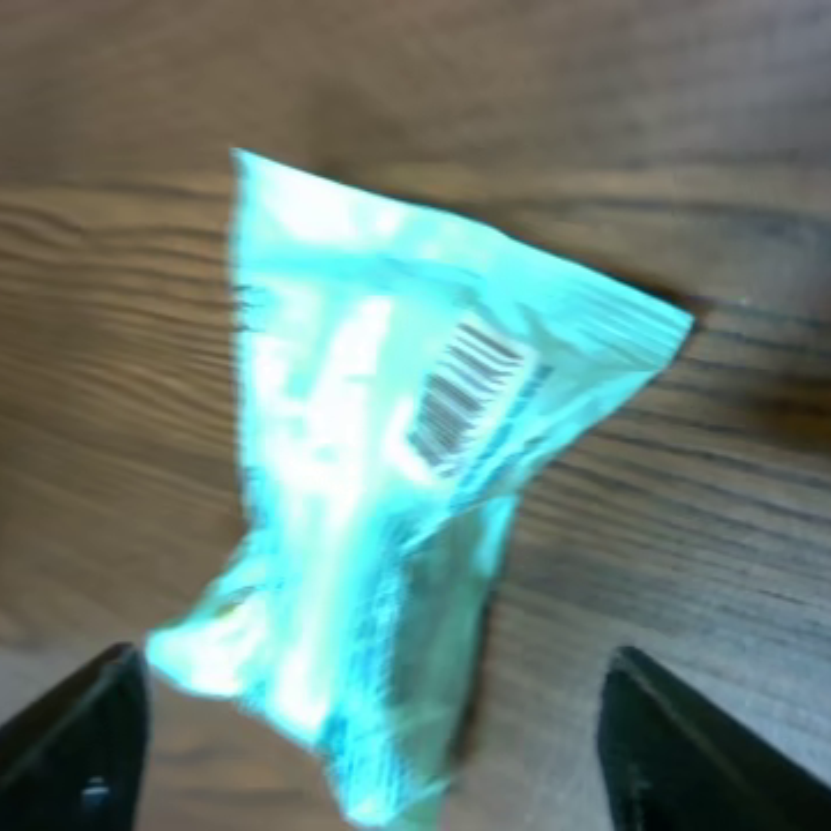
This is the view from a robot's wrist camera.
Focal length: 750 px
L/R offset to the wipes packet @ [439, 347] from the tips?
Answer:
Right by 0.012 m.
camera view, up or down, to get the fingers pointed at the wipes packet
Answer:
Up.
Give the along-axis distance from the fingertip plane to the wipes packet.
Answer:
0.046 m.
